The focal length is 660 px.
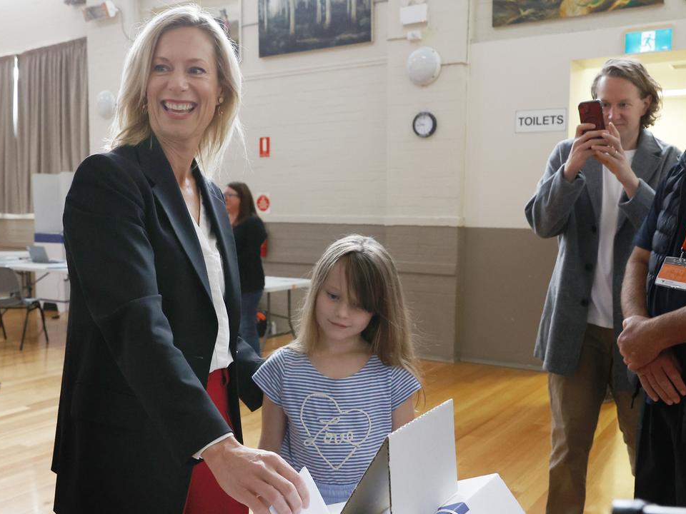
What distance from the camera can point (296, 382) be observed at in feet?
5.53

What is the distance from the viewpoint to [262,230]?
5.27 meters

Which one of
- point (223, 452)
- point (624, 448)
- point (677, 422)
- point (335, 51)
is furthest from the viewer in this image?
point (335, 51)

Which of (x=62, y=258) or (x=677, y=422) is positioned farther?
(x=62, y=258)

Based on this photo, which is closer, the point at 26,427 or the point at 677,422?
the point at 677,422

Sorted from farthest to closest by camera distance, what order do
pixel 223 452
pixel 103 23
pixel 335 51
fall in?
1. pixel 103 23
2. pixel 335 51
3. pixel 223 452

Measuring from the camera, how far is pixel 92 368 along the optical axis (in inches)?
45.0

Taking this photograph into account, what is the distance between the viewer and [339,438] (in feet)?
5.41

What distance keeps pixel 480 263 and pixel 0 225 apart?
7562mm

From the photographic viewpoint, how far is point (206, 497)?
1331mm

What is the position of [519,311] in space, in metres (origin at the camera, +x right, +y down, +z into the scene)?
(1.54, 0.48, 5.77)

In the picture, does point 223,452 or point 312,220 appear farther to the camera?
point 312,220

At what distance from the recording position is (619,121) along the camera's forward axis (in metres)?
2.38

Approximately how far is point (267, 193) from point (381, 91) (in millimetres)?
1724

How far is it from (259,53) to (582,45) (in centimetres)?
338

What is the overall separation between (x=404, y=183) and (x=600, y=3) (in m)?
2.18

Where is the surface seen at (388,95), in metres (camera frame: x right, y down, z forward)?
(0.43, -1.52, 6.22)

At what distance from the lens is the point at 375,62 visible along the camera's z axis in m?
6.45

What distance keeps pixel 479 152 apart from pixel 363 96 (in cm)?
140

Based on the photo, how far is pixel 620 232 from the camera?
2.36 meters

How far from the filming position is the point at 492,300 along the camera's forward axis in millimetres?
5920

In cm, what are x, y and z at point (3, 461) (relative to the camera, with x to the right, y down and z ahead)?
(-185, 111, 357)

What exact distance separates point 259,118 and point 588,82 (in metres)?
3.39
